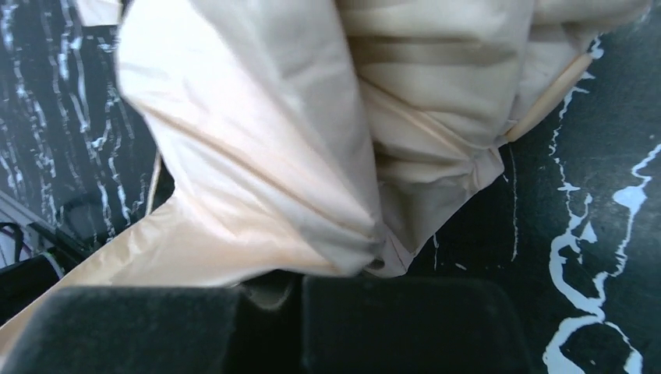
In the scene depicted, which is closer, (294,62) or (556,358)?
(294,62)

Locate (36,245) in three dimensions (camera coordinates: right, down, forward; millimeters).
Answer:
(-381, 72, 432)

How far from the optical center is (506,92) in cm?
6.6

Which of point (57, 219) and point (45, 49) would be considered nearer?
point (45, 49)

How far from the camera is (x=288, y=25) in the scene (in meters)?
0.069

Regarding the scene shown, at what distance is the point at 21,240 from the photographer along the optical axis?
442 millimetres

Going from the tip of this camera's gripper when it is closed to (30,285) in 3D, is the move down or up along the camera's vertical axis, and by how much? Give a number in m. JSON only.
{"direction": "down", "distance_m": 0.085}

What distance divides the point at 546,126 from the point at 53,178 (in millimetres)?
435

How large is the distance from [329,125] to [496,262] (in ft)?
0.291

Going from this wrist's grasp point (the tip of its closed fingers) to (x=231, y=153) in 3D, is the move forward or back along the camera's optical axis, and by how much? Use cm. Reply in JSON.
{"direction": "back", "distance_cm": 4.3}

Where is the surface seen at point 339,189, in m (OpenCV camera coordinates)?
(0.002, 0.000, 0.081)

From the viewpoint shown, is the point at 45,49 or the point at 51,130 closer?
the point at 45,49

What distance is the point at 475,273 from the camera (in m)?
0.130

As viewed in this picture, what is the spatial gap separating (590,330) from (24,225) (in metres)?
0.604

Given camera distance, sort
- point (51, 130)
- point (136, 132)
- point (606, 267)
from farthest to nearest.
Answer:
point (51, 130), point (136, 132), point (606, 267)

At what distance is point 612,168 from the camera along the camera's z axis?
9.8cm

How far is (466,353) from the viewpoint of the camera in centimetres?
3.0

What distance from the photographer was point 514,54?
0.060 m

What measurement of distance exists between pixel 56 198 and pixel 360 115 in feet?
1.371

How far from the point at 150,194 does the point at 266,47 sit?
0.217 meters

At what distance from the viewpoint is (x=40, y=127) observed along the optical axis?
33.1 centimetres

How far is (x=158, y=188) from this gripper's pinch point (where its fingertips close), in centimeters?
14.8

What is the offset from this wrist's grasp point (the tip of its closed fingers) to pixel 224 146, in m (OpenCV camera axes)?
(-0.027, -0.032, -0.041)

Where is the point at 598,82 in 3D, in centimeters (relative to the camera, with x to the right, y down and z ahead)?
(7.6, -3.0, 9.4)

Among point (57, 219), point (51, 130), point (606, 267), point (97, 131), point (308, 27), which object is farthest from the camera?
point (57, 219)

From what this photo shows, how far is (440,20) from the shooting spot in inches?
2.40
